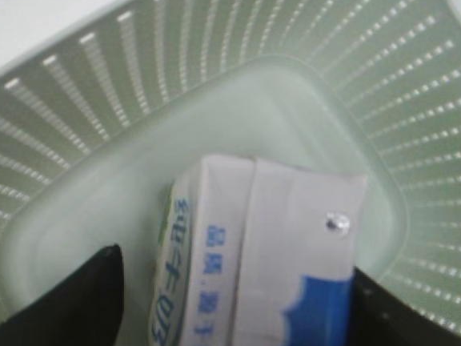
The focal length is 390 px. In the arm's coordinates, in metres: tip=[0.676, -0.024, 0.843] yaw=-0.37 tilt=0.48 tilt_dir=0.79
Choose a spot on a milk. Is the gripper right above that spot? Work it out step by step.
Milk: pixel (257, 263)
Going straight down, the gripper lands at: (218, 277)
Offset right in the image ~ -0.002 m
Offset up in the image ~ 0.010 m
Image right, in the arm's axes = (cos(yaw), sin(yaw)) = (cos(-0.37), sin(-0.37)) = (0.932, -0.362)
Image up, in the arm's axes = (-sin(yaw), cos(yaw)) = (0.362, 0.932)
Move = offset right * image right + offset up * image up = -0.002 * (0.932, -0.362) + 0.010 * (0.362, 0.932) = (0.002, 0.010) m
Goal = tip + move = (0.676, -0.024) + (0.002, 0.010) = (0.678, -0.014) m
Length of the move = sqrt(0.002**2 + 0.010**2) = 0.010 m
Lined up (within 0.02 m)? 0.010 < 0.02, so yes
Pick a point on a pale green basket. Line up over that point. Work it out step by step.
Pale green basket: pixel (74, 134)
Going straight down, the gripper lands at: (218, 277)
Offset right in the image ~ -0.050 m
Offset up in the image ~ 0.049 m
Image right, in the arm's axes = (cos(yaw), sin(yaw)) = (cos(-0.37), sin(-0.37)) = (0.932, -0.362)
Image up, in the arm's axes = (-sin(yaw), cos(yaw)) = (0.362, 0.932)
Move = offset right * image right + offset up * image up = -0.050 * (0.932, -0.362) + 0.049 * (0.362, 0.932) = (-0.029, 0.064) m
Goal = tip + move = (0.676, -0.024) + (-0.029, 0.064) = (0.647, 0.040) m
Length of the move = sqrt((-0.029)**2 + 0.064**2) = 0.070 m
Lined up before the move (within 0.02 m)? 0.070 >= 0.02, so no
